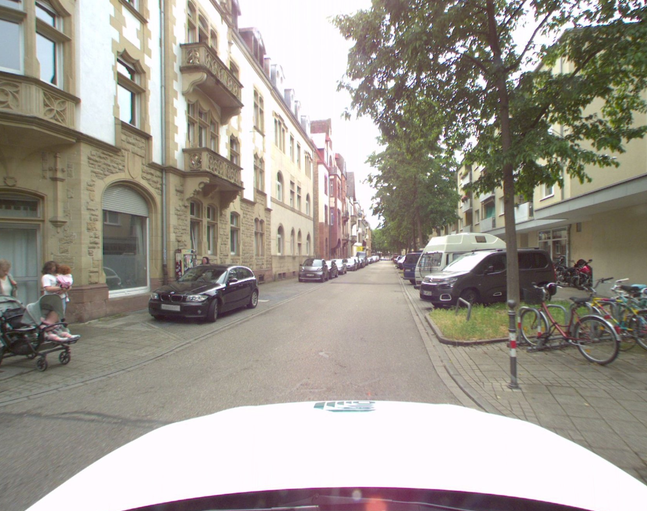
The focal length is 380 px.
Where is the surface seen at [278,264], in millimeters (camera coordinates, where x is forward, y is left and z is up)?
(25440, 2978, -616)

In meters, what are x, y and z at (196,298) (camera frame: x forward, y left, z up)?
(9.50, 3.15, -1.06)

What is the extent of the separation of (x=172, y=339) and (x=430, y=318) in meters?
5.96

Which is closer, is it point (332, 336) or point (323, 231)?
point (332, 336)

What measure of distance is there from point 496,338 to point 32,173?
421 inches

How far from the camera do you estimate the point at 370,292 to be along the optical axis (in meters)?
18.0

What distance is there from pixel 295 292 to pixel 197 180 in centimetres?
701

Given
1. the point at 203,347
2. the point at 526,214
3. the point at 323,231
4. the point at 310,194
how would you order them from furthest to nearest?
the point at 323,231
the point at 310,194
the point at 526,214
the point at 203,347

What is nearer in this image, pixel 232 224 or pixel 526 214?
pixel 232 224

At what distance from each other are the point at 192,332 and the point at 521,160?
8167 mm

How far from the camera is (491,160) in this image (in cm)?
821

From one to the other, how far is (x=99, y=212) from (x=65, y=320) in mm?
4743

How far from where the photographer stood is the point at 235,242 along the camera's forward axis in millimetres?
19308

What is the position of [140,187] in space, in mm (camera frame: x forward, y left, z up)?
(11855, 5592, 2045)

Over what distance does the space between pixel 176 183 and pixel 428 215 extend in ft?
78.5

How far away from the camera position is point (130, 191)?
11.8 m

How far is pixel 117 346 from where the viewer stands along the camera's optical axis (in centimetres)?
736

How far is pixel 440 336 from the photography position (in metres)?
7.11

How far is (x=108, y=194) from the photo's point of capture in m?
10.8

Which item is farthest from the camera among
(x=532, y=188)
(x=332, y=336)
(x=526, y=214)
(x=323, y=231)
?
(x=323, y=231)

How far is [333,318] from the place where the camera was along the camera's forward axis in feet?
33.4

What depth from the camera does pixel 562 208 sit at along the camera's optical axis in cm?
1288
